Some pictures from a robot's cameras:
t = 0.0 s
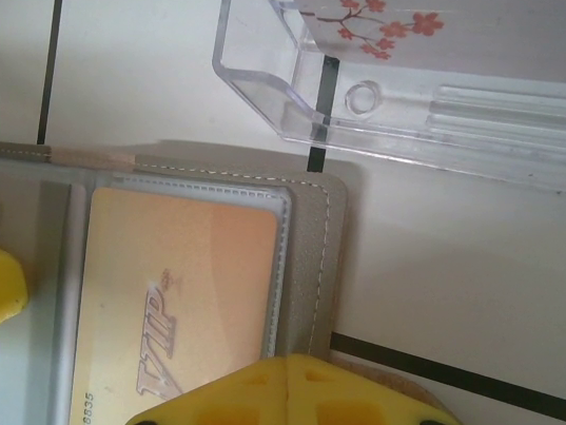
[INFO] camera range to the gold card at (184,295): 0.101 m
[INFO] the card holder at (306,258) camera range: 0.092 m
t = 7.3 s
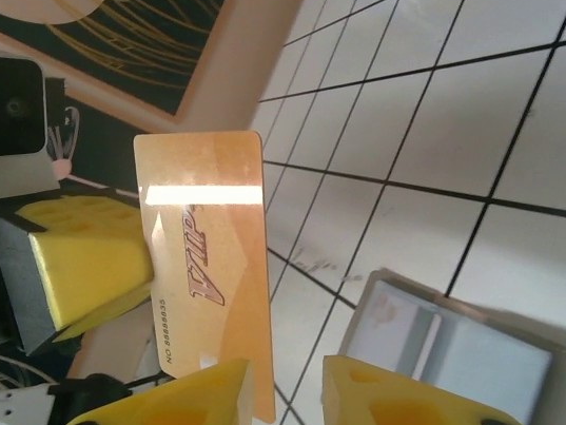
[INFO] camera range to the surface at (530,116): 0.245 m
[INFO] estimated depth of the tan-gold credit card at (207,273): 0.125 m
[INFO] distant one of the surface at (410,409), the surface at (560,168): The surface at (560,168)
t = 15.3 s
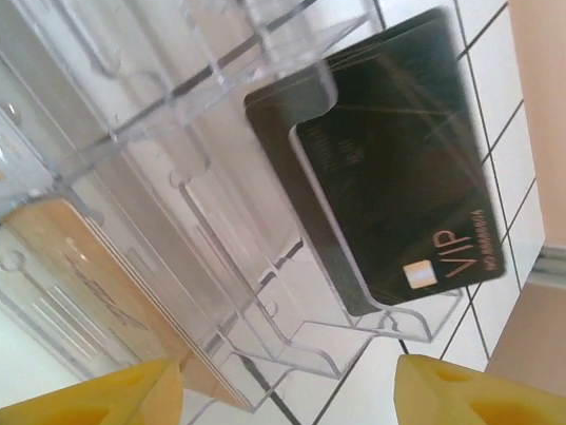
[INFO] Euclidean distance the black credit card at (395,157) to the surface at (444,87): 0.021 m
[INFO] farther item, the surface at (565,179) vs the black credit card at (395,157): The surface at (565,179)
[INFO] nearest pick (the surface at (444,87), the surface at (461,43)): The surface at (444,87)
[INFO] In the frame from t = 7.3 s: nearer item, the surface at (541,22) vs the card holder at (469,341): The card holder at (469,341)
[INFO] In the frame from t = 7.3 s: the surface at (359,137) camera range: 0.396 m
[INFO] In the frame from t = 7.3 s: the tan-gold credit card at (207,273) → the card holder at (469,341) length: 0.155 m
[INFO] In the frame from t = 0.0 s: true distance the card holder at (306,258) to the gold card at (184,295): 0.032 m
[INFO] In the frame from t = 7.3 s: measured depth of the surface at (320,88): 0.512 m
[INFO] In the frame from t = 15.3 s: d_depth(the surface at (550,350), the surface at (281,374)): 0.260 m
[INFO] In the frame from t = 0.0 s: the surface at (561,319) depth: 0.076 m
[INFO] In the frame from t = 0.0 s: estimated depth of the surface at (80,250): 0.115 m
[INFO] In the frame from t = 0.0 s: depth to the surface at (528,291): 0.079 m
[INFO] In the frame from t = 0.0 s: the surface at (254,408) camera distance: 0.068 m
